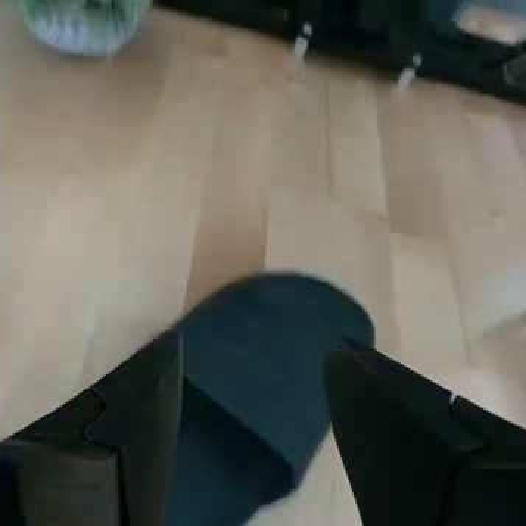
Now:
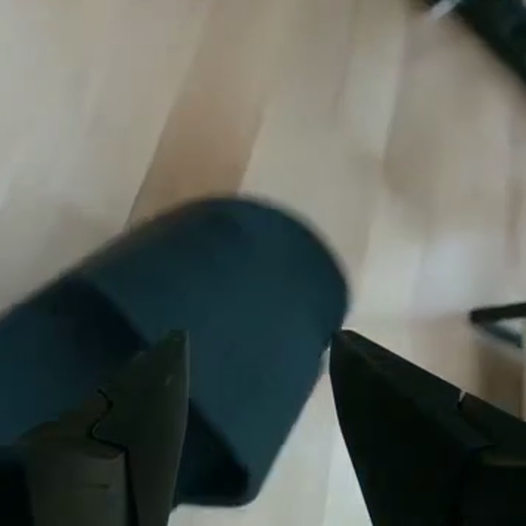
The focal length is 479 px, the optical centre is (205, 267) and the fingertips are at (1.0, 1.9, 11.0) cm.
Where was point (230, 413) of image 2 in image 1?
[271, 424]
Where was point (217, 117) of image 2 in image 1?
[233, 218]
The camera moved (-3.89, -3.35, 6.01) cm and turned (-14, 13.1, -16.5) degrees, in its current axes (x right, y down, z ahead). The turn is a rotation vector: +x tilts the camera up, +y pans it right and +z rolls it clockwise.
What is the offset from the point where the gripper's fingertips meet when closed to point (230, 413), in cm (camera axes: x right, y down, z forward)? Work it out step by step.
In image 1: (271, 424)
Lens distortion: small
Corrected for the turn = (271, 424) rotated by (14, -13.1, 16.5) degrees = (133, 299)
Disparity in y = 299 - 413 = -114 px
Pixels from centre = 299 - 267 = 32 px
Depth = (focal length × move down - pixels from centre × move ahead) / disparity = (479 × (-3.35) - 32 × 6.01) / (-114) = (-1604.65 - 192.32) / (-114) = -1796.97 / (-114) = 15.8 cm
Right of the camera = (x - centre x) × depth / focal length = (230 - 205) × 15.8 / 479 = 0.8 cm
Down from the camera = (y - centre y) × depth / focal length = (413 - 267) × 15.8 / 479 = 4.8 cm
Offset = (right, down, depth) - fingertips = (0.8, 4.8, 15.8) - (1.0, 1.9, 11.0) = (-0.2, 2.9, 4.8) cm
Between the fingers? no
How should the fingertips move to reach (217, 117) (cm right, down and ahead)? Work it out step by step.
In image 1: (233, 218)
Lens distortion: small
Corrected for the turn = (233, 218) rotated by (14, -13.1, 16.5) degrees = (154, 89)
Disparity in x = 154 - 217 = -63 px
Pixels from centre = 154 - 205 = -51 px
Depth = (focal length × move right - pixels from centre × move ahead) / disparity = (479 × (-3.89) - (-51) × 6.01) / (-63) = (-1863.31 - (-306.51)) / (-63) = -1556.8 / (-63) = 24.7 cm
Right of the camera = (x - centre x) × depth / focal length = (217 - 205) × 24.7 / 479 = 0.6 cm
Down from the camera = (y - centre y) × depth / focal length = (117 - 267) × 24.7 / 479 = -7.7 cm
Offset = (right, down, depth) - fingertips = (0.6, -7.7, 24.7) - (1.0, 1.9, 11.0) = (-0.4, -9.6, 13.7) cm
Between the fingers? no
